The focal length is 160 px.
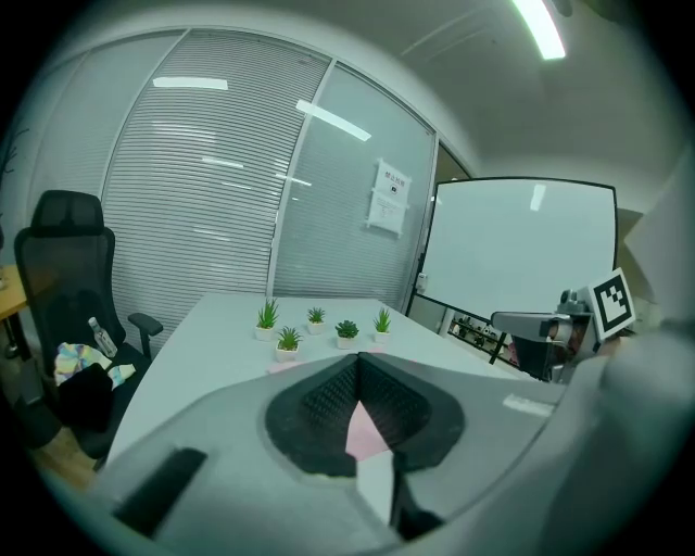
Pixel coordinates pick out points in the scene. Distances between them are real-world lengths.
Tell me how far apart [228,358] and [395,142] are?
1.532 m

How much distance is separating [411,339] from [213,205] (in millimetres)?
1095

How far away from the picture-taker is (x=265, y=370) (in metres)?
0.327

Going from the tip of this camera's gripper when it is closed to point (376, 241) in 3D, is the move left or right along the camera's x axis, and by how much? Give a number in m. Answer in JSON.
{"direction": "right", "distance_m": 0.157}

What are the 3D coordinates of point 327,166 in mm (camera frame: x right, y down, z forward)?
(-148, -629, 846)

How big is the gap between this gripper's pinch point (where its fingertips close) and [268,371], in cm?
34.6

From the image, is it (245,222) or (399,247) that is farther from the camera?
(399,247)

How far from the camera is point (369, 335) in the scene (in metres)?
0.621

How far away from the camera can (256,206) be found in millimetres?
722

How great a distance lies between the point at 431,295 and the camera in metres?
1.111

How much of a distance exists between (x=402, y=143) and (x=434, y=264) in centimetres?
97.4

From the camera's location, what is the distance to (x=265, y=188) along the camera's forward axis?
0.720 meters

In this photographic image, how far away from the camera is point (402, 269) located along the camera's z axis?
133.6 cm

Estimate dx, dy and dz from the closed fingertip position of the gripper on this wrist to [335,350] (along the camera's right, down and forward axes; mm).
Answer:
(-63, 181, 371)

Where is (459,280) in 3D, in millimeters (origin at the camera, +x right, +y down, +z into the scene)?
(697, 38, 960)

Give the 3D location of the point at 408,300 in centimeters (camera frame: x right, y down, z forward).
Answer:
(45.6, 20.8, 128.8)

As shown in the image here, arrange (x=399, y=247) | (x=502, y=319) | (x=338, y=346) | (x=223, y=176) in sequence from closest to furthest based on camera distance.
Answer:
1. (x=502, y=319)
2. (x=338, y=346)
3. (x=223, y=176)
4. (x=399, y=247)

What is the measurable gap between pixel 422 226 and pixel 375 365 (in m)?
1.462

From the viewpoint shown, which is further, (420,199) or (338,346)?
(420,199)

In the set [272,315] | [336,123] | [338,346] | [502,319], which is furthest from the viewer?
[336,123]

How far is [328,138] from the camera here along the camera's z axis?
2.622 ft

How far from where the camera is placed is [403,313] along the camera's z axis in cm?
138.3

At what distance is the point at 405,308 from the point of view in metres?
1.382

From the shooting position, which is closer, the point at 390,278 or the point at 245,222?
the point at 245,222

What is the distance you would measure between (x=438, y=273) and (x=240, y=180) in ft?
4.324

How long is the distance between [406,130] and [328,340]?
1.574m

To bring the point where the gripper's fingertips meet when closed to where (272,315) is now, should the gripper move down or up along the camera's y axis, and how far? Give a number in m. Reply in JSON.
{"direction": "down", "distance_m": 0.066}
